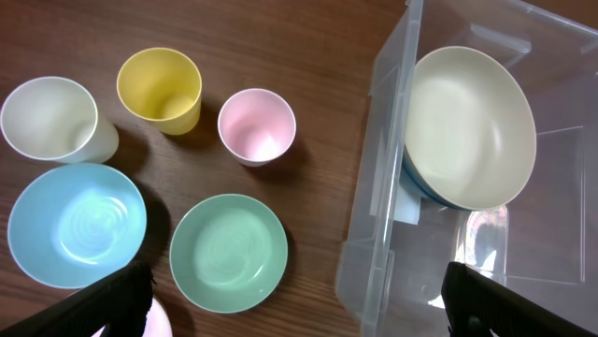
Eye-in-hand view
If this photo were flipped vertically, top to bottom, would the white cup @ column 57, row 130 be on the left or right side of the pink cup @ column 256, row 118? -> Left.
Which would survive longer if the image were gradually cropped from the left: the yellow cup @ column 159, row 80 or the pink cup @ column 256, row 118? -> The pink cup.
